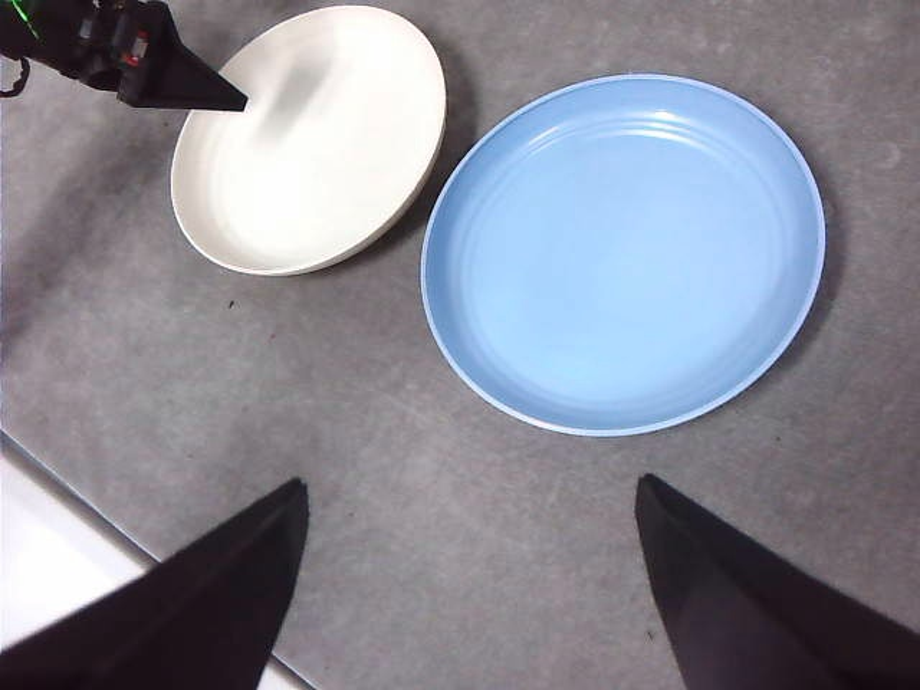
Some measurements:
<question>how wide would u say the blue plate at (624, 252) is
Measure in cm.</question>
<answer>19.6 cm</answer>
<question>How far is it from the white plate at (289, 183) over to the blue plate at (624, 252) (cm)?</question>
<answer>23.1 cm</answer>
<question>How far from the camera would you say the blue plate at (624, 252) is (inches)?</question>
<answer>13.5 in</answer>
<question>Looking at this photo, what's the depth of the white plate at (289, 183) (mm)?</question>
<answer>436 mm</answer>
